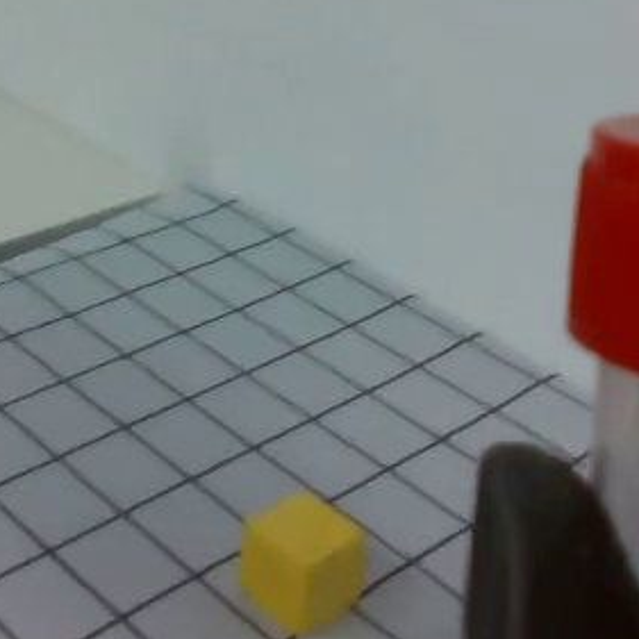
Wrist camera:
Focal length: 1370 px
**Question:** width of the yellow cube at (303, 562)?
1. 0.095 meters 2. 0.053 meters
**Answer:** 2

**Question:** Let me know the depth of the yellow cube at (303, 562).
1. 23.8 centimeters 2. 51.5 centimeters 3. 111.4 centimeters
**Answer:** 2

